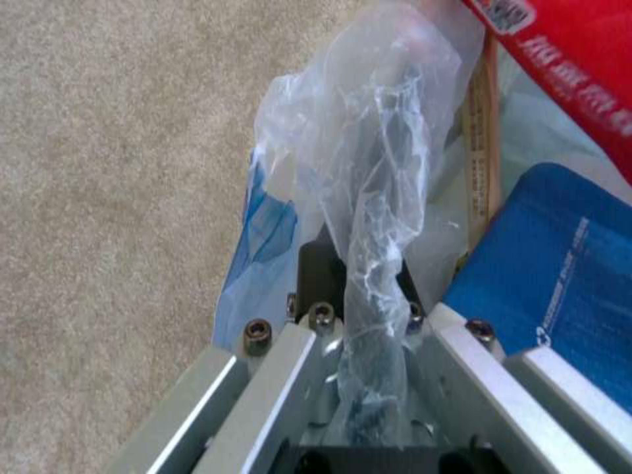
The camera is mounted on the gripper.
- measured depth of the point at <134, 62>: 17 inches
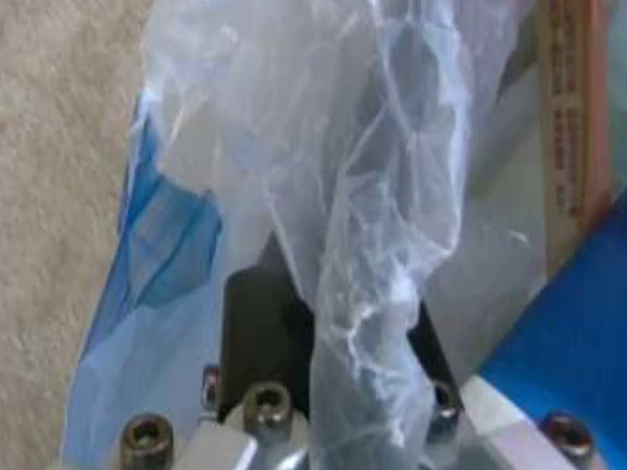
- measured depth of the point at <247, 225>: 5 inches
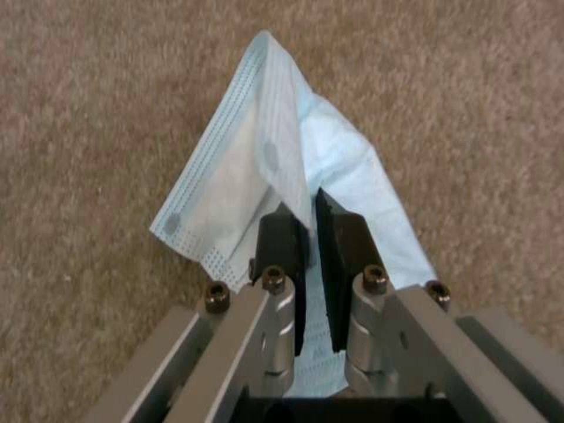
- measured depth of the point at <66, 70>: 7 inches
